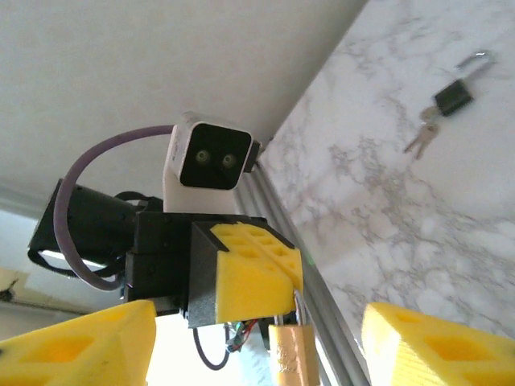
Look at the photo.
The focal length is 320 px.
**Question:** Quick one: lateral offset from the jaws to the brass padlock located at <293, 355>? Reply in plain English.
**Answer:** The arm's lateral step to align the jaws with the brass padlock located at <293, 355> is 1.4 cm right.

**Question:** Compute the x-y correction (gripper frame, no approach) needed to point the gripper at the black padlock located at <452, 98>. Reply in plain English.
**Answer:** To line the gripper up with the black padlock located at <452, 98> in its own frame, it should move 18.6 cm right and 3.1 cm up.

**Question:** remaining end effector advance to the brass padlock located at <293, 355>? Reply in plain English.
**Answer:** Along the gripper's pointing direction, the brass padlock located at <293, 355> lies ahead of the fingertips by 2.2 cm.

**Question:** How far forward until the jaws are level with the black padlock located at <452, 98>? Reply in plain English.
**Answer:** The black padlock located at <452, 98> lies ahead of the gripper tips, along the gripper axis, by 24.9 cm.

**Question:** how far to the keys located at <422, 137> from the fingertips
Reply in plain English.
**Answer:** Distance from the claw tips to the keys located at <422, 137> is estimated at 31.0 cm.

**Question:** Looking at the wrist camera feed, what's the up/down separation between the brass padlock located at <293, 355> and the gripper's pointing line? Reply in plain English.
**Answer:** To bring the jaws onto the brass padlock located at <293, 355> vertically in the wrist view, the gripper should travel 4.4 cm down.

